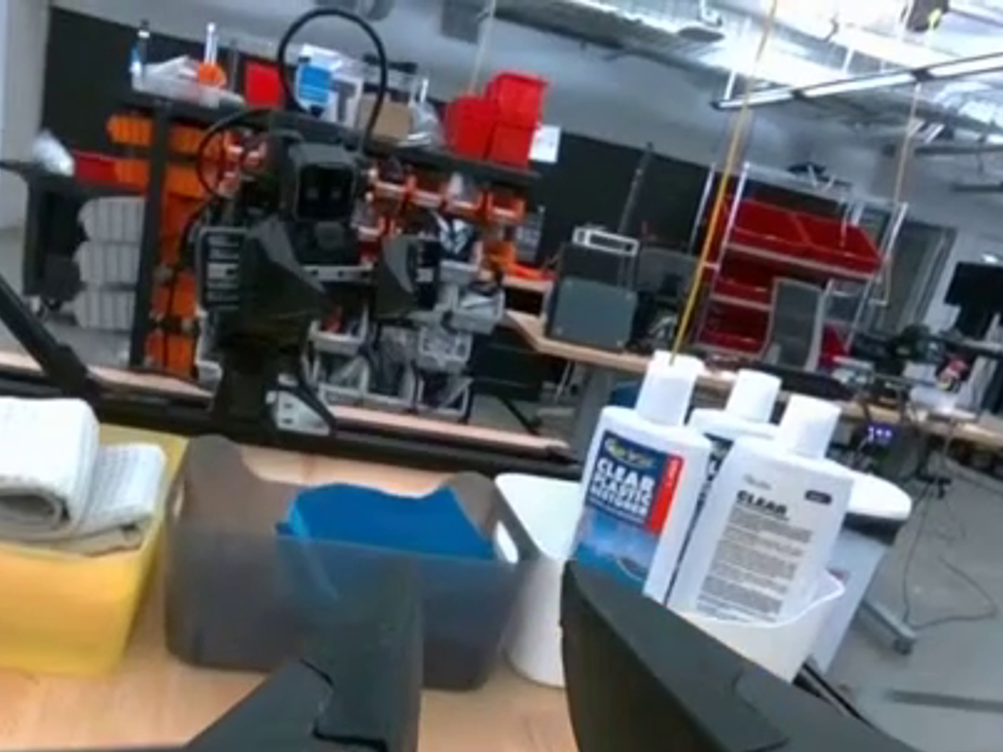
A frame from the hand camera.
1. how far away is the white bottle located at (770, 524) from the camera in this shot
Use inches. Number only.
17.6
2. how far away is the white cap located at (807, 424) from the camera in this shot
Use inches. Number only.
17.5
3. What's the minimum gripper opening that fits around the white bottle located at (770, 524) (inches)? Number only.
2.9
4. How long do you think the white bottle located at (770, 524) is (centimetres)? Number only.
13.2
